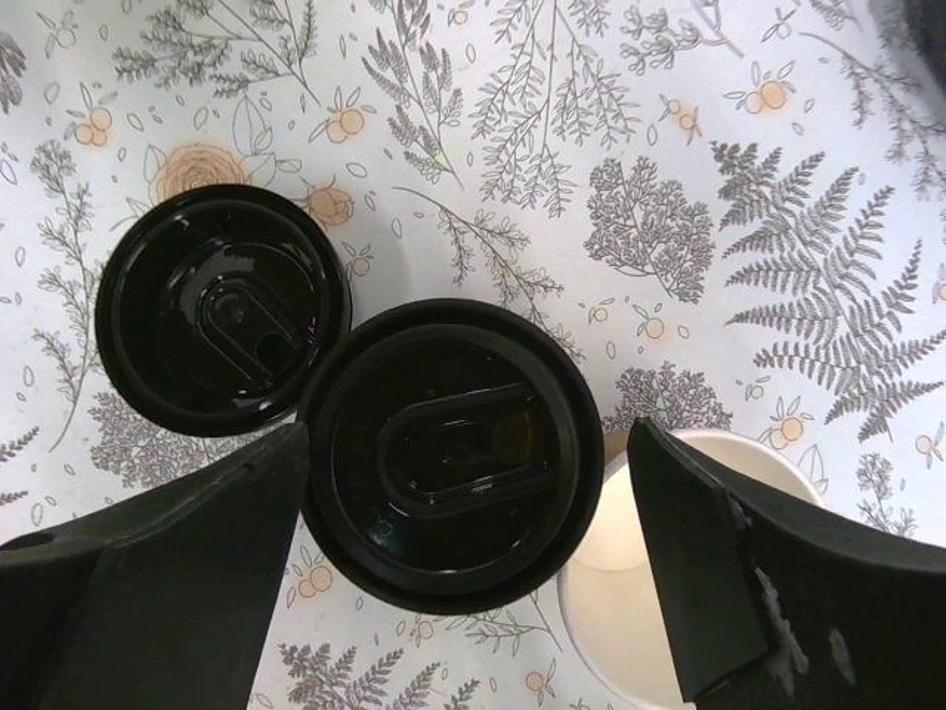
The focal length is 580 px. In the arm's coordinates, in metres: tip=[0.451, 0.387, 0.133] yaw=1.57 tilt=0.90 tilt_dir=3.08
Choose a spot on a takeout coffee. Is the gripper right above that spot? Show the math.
Takeout coffee: at (451, 451)
Spot straight below the gripper: (465, 431)
Gap right in the picture ≈ -0.004 m
Gap up in the picture ≈ -0.005 m
Picture right, in the arm's axes = (cos(yaw), sin(yaw)) = (cos(1.57), sin(1.57)) = (0.001, 1.000)
Picture up, in the arm's axes = (-sin(yaw), cos(yaw)) = (-1.000, 0.001)
Move = gap right × picture right + gap up × picture up = -0.004 × (0.001, 1.000) + (-0.005) × (-1.000, 0.001) = (0.005, -0.004) m
Goal = tip + move = (0.451, 0.387) + (0.005, -0.004) = (0.456, 0.383) m
Distance to move = √(0.005² + (-0.004)²) = 0.006 m
Lined up (within 0.02 m)? 0.006 < 0.02, so yes
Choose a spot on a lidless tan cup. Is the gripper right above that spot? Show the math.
Lidless tan cup: at (618, 604)
Spot straight below the gripper: (465, 431)
Gap right in the picture ≈ 0.060 m
Gap up in the picture ≈ -0.068 m
Picture right, in the arm's axes = (cos(yaw), sin(yaw)) = (cos(1.57), sin(1.57)) = (0.001, 1.000)
Picture up, in the arm's axes = (-sin(yaw), cos(yaw)) = (-1.000, 0.001)
Move = gap right × picture right + gap up × picture up = 0.060 × (0.001, 1.000) + (-0.068) × (-1.000, 0.001) = (0.068, 0.060) m
Goal = tip + move = (0.451, 0.387) + (0.068, 0.060) = (0.519, 0.447) m
Distance to move = √(0.068² + 0.060²) = 0.091 m
Lined up (within 0.02 m)? 0.091 ≥ 0.02, so no
